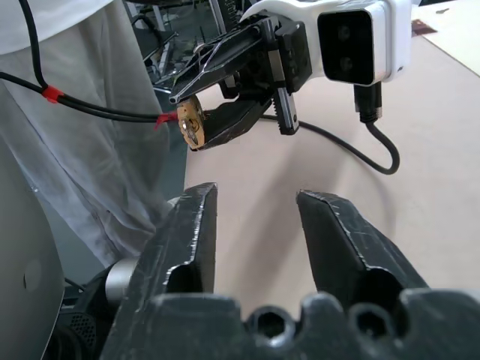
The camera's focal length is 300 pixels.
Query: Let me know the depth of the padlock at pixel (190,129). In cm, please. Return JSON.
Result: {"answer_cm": 15.0}
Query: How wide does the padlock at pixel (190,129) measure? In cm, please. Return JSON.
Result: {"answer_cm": 1.2}
